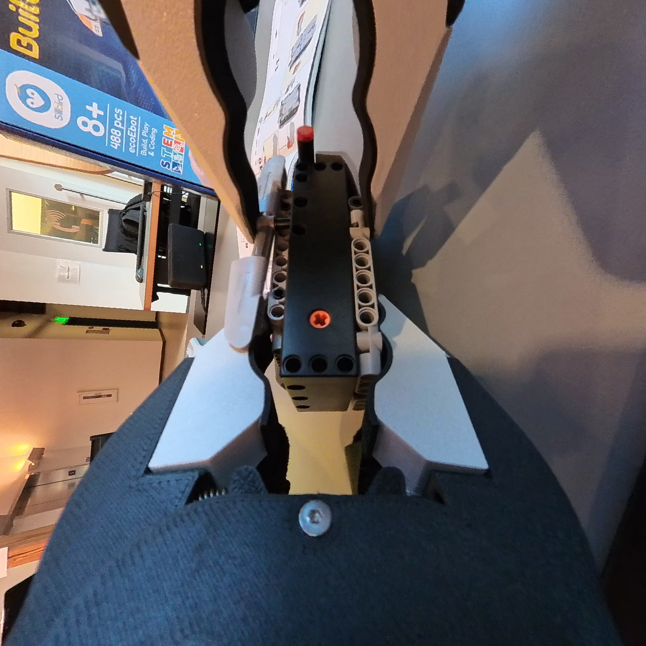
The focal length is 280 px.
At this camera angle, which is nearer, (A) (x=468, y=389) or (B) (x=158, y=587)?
(B) (x=158, y=587)

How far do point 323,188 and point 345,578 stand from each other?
128 mm

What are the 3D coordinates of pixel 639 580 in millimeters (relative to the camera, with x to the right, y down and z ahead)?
(73, 59, 64)

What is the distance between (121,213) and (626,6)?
261.0 cm

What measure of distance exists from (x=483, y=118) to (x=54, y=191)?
15.525 feet

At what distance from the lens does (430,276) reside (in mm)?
129

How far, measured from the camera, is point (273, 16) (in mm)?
301

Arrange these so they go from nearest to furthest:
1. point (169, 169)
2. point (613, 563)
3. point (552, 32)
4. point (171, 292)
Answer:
1. point (613, 563)
2. point (552, 32)
3. point (169, 169)
4. point (171, 292)

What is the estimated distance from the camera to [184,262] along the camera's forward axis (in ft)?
1.588

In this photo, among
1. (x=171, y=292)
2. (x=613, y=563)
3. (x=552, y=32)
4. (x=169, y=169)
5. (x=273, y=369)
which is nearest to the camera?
(x=613, y=563)

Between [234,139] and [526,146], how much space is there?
4.03 inches

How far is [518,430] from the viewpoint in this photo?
6.9 cm

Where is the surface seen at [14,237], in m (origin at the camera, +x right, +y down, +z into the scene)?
(-3.518, -0.975, 3.238)

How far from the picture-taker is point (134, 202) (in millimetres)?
2077

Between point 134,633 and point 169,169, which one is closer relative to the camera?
point 134,633

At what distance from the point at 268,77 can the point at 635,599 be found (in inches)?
16.87

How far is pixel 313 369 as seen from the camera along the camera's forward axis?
0.295ft

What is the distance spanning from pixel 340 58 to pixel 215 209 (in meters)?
0.339

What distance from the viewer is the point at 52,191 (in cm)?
328.3

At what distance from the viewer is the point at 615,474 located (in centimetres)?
7.7

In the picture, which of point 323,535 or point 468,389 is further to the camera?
point 468,389

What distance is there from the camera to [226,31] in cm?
8.8

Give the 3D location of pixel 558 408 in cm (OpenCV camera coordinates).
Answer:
(7.4, 2.7, 8.8)
